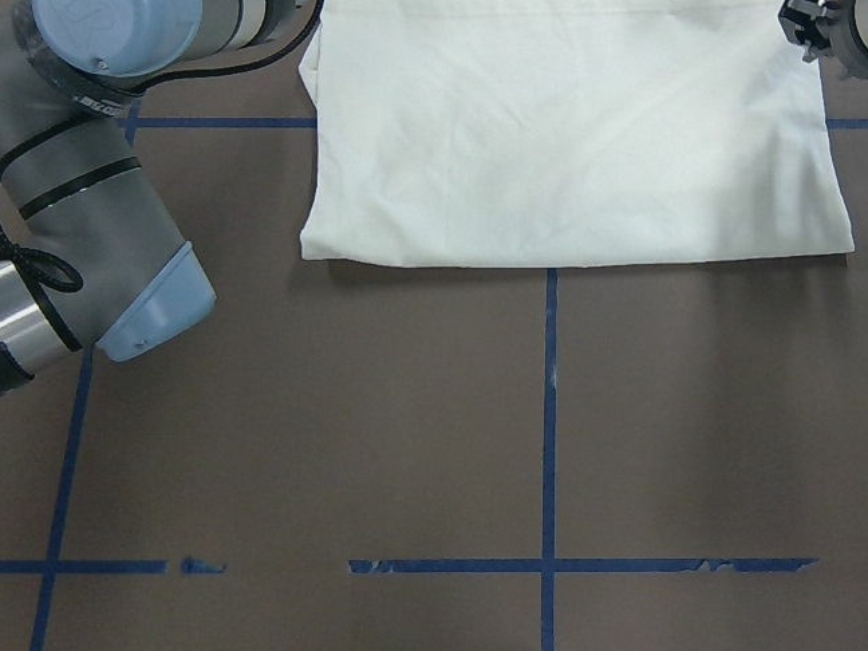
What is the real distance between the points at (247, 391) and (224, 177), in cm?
20.7
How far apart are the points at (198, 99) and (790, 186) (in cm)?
56.9
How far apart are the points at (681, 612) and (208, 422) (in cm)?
42.3
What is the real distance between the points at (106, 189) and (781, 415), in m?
0.548
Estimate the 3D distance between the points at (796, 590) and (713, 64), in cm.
47.8
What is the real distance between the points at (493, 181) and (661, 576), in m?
0.371
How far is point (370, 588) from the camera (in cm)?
75.4
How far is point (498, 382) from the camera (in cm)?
81.3
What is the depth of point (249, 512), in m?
0.767
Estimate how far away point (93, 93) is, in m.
0.554
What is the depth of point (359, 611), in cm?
74.4
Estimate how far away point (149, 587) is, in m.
0.748
